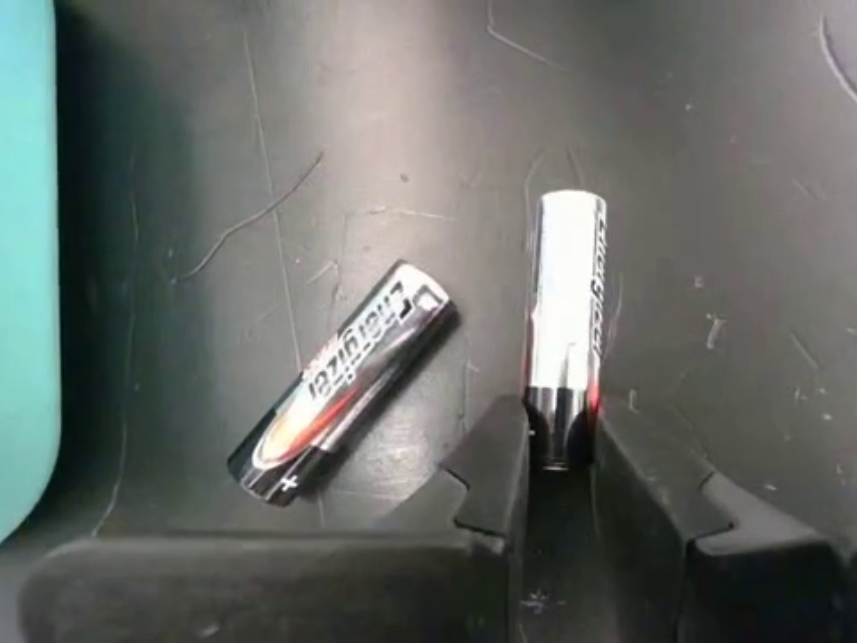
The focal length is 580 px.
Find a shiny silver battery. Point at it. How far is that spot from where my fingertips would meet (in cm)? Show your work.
Where the fingertips would meet: at (558, 428), depth ≈ 11.0 cm
Shiny silver battery: at (570, 322), depth ≈ 10.1 cm
Ahead = object depth - fingertip depth = 10.1 - 11.0 = -0.9 cm
Right of the fingertips ≈ 0.1 cm
Down from the fingertips ≈ -2.0 cm
Distance = sqrt(ahead^2 + right^2 + down^2) = sqrt((-0.9)^2 + 0.1^2 + (-2.0)^2) = 2.2 cm
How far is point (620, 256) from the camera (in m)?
0.110
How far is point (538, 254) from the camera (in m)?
0.108
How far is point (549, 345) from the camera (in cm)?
10.0
